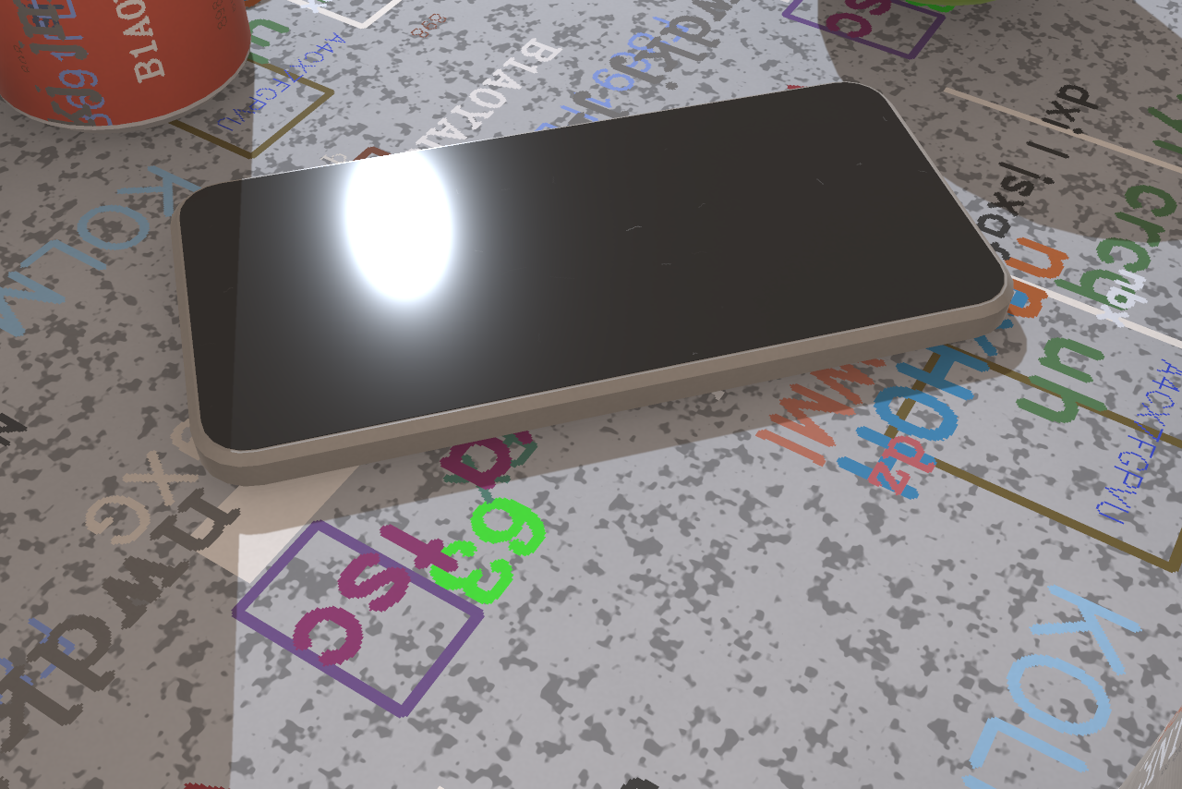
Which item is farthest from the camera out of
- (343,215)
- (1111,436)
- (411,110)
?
(411,110)

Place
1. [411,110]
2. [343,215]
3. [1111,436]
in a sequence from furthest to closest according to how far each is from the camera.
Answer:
[411,110] → [343,215] → [1111,436]

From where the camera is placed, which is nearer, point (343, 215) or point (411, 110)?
point (343, 215)

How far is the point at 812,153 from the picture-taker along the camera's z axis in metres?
0.247

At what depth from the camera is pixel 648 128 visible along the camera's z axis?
0.825 ft

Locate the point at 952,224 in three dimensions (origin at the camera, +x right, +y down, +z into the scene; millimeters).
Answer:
(65, -31, 234)

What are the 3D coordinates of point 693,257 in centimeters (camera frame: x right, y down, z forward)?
(1.8, -2.4, 22.8)

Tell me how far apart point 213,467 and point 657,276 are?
0.080 metres

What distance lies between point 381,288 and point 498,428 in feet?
0.113

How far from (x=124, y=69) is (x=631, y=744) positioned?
0.161 m

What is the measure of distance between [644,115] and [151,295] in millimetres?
99

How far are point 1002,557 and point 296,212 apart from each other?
0.442 feet

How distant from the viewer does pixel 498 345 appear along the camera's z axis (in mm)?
214

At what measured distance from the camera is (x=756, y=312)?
21.9 cm

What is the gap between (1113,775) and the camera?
175mm

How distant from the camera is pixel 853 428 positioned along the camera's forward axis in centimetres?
21.4

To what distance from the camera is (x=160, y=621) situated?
0.189 meters

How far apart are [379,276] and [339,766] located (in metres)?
0.086

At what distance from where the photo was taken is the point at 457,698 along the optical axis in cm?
18.1

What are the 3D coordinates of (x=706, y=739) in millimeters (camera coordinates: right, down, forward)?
(16, 47, 177)

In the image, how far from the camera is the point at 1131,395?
21.9 centimetres

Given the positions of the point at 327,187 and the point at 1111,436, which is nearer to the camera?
the point at 1111,436
